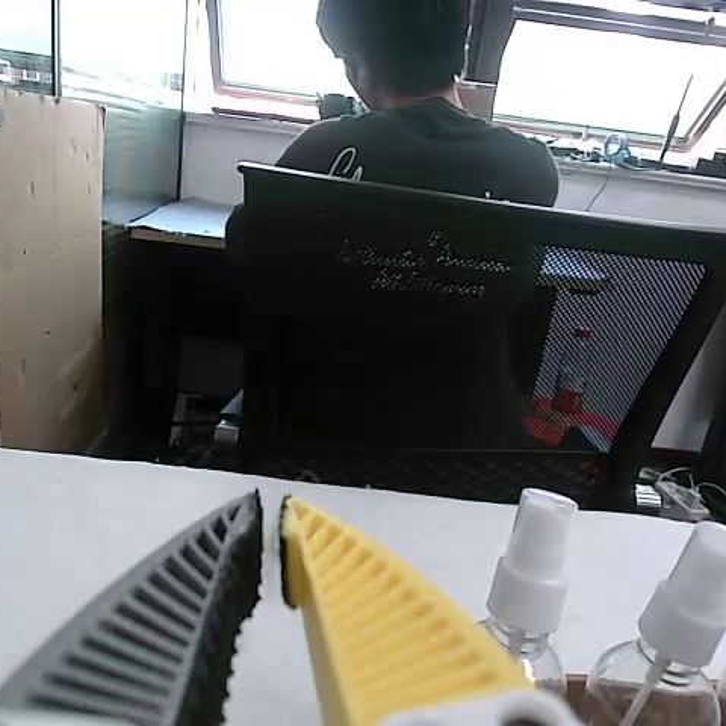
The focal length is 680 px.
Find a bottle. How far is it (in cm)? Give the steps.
Pixel: (530, 586)
Edges: (491, 589), (566, 594)
Size in pixels = √((566 − 491)² + (594 − 589)²) = 75 px
Real size ≈ 2.3 cm
Depth = focal length × real size / size in pixels = 680 × 2.3 / 75 = 20.9 cm
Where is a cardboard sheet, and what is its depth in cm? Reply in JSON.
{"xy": [38, 144], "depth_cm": 109.5}
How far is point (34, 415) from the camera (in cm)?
117.1
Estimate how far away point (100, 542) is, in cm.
42.0
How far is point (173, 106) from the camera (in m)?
1.92
